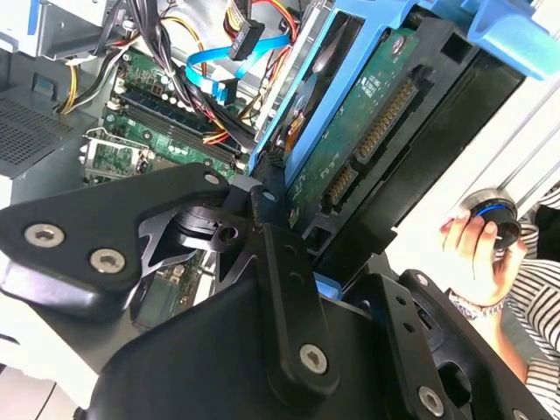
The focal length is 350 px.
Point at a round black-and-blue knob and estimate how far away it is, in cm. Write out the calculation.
Position in the image: (492, 214)
Endpoints: (476, 192), (516, 239)
Size in pixels = sqrt((516 - 476)**2 + (239 - 192)**2) = 62 px
Physical size ~ 7.4 cm
Depth = focal length * physical size / size in pixels = 350 * 7.4 / 62 = 41.8 cm
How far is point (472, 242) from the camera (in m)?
0.42
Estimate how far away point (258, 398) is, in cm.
5.8
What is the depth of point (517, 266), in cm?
45.0
